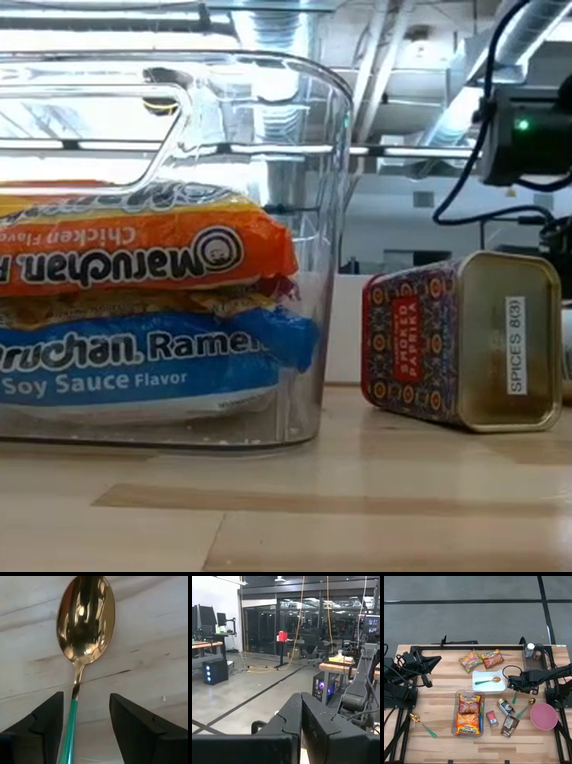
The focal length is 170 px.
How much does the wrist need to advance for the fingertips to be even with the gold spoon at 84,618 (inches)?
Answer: 0.3 inches.
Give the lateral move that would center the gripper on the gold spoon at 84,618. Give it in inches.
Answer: 0.1 inches to the left.
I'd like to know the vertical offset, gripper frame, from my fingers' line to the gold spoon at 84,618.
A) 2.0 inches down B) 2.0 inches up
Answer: B
